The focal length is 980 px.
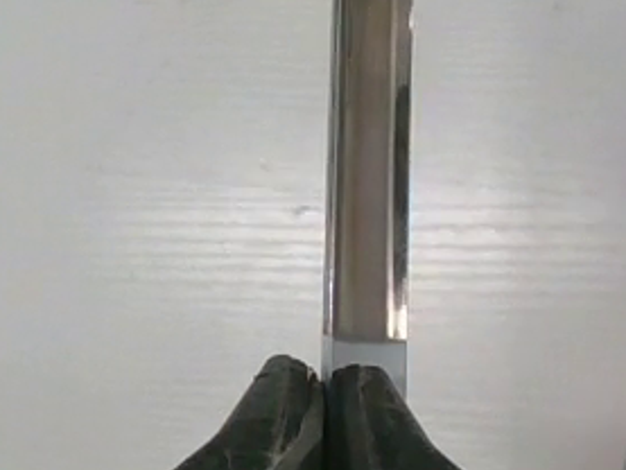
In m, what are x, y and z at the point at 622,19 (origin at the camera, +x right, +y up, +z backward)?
(0.107, 0.074, -0.334)

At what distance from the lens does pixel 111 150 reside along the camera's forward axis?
0.385 metres

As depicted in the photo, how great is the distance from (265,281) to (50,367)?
9.4 cm

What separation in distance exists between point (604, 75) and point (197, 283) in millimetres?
165

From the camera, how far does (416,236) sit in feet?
1.137

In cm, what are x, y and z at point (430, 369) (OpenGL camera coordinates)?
(4.2, -4.7, -34.1)

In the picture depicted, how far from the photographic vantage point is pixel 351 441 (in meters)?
0.111

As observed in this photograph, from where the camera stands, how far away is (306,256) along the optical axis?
358 millimetres

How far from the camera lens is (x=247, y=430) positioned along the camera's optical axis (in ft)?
0.366

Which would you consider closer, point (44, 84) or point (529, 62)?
point (529, 62)

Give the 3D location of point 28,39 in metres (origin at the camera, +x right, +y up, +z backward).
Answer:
(-0.115, 0.079, -0.401)

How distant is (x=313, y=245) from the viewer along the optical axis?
0.357m

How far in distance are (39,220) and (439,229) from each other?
161 mm

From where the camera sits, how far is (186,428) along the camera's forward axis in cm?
36.5

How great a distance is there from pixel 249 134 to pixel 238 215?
0.031 metres

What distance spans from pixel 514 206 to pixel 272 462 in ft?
0.822

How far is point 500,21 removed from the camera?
0.346 meters

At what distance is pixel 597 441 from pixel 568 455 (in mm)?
11

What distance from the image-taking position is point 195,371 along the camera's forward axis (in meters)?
0.366
